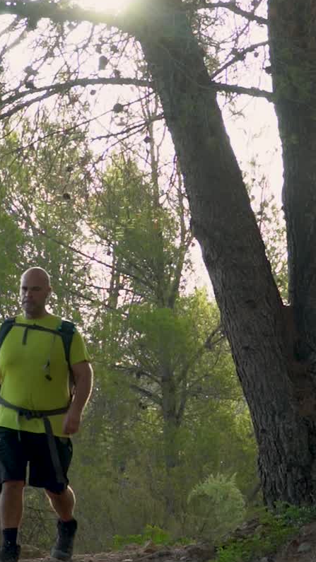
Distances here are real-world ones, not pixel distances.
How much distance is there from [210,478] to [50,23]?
8.13 m

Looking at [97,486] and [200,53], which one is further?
[97,486]

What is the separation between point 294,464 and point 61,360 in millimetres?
1833

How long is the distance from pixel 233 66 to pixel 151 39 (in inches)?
27.9

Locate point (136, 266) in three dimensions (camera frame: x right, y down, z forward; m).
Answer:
(-0.36, -0.25, 18.11)

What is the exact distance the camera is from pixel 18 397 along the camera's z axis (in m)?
7.13

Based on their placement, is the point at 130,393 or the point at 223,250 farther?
the point at 130,393

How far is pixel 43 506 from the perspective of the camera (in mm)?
17406

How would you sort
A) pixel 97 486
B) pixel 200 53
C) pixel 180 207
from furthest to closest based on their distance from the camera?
1. pixel 97 486
2. pixel 180 207
3. pixel 200 53

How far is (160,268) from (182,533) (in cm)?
635

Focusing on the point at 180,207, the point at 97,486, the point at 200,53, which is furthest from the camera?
the point at 97,486

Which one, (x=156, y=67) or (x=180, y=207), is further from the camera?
(x=180, y=207)

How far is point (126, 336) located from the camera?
714 inches

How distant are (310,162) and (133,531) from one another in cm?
761

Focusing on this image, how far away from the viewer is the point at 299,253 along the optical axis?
812 centimetres

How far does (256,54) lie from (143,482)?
9.40 metres

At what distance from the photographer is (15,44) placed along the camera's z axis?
8.06 meters

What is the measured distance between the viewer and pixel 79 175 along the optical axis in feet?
32.1

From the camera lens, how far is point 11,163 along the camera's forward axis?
913cm

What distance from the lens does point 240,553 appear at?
661 centimetres

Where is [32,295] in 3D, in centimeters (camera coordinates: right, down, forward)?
(-84, 9, 722)

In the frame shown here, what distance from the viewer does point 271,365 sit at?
25.3 feet

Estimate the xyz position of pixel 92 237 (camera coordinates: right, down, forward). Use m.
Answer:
(-1.12, -0.73, 18.27)
